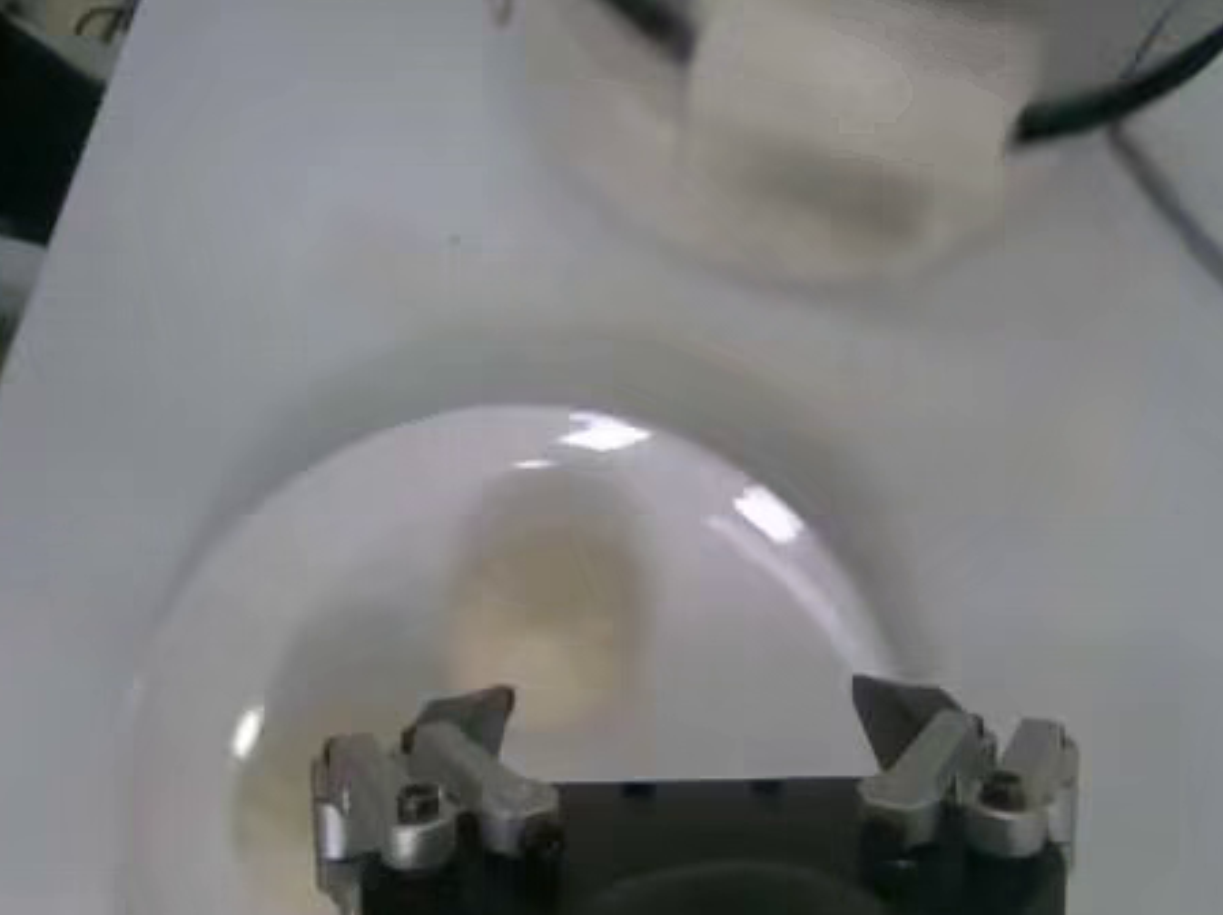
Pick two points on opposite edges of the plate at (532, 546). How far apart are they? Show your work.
Real span ~ 28.9 cm
Edges: (126, 814), (808, 524)
Apparent span = sqrt((808 - 126)**2 + (814 - 524)**2) = 741 px
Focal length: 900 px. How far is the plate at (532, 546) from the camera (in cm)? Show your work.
Distance = focal length * real span / apparent span = 900 * 28.9 / 741 = 35.1 cm
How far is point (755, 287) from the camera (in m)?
0.42
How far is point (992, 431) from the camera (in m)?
0.42
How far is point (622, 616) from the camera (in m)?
0.38
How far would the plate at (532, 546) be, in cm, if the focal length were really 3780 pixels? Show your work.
Distance = focal length * real span / apparent span = 3780 * 28.9 / 741 = 147.4 cm
